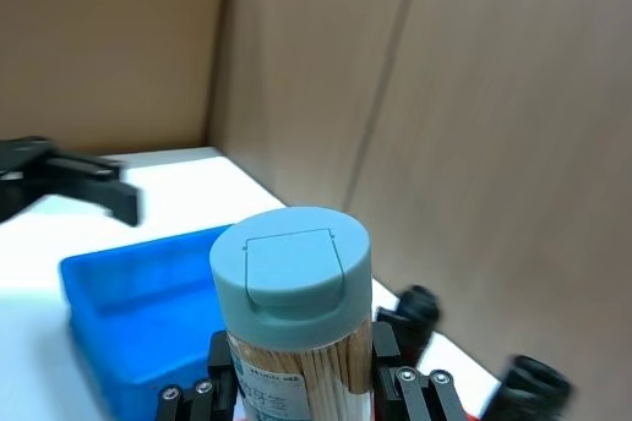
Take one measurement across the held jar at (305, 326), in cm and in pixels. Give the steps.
Real size: about 4.0 cm
Edges: (228, 331), (370, 323)
Apparent size = sqrt((370 - 228)^2 + (331 - 323)^2) = 142 px
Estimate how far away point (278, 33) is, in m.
0.766
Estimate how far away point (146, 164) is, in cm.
84.4
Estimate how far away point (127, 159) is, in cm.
84.7
